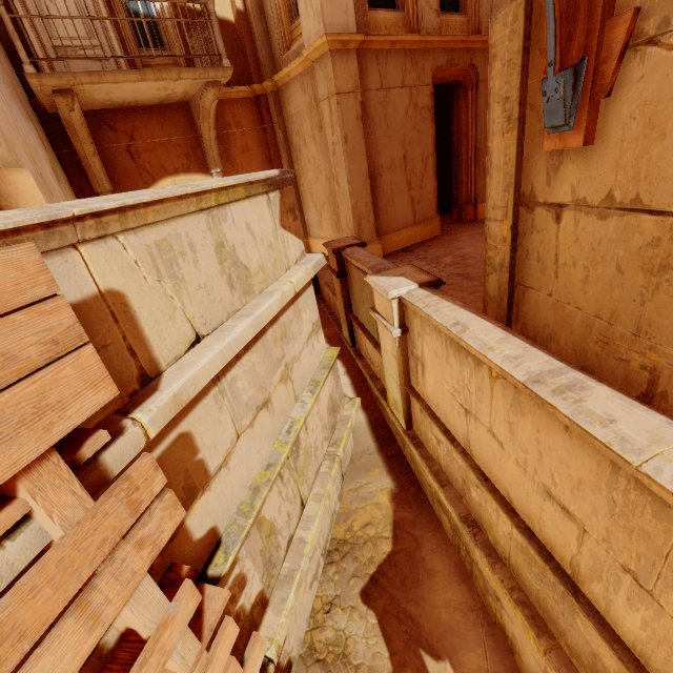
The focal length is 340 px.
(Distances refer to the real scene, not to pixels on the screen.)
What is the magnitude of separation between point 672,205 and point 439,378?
6.20ft

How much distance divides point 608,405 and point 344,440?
3072 millimetres

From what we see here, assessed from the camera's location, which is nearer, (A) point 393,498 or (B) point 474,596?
(B) point 474,596

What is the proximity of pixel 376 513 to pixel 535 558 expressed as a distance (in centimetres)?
234

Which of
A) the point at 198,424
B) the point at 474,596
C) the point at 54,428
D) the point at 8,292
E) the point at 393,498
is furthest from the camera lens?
the point at 393,498

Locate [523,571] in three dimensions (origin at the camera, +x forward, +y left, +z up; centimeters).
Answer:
(242, -134, -169)

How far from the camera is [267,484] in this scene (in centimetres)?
267

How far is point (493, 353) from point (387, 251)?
24.5 ft

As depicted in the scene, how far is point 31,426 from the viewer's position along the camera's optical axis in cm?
103

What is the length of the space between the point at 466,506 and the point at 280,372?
7.00 ft

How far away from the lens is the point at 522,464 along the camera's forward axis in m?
2.12

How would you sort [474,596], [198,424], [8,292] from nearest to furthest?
[8,292], [198,424], [474,596]

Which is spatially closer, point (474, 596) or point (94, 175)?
point (474, 596)

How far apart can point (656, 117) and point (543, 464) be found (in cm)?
176

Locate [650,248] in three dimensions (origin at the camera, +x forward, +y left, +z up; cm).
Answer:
(161, -150, 42)

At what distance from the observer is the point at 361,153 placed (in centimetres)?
771

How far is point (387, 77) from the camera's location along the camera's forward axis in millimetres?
7715

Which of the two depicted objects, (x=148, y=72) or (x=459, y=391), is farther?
(x=148, y=72)

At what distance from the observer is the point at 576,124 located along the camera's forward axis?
5.81 ft

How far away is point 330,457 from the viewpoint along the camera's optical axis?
13.1ft

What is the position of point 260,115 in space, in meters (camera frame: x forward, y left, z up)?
(9.36, 2.12, 6.16)

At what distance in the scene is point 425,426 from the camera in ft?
12.0

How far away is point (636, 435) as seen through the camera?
1.38 metres
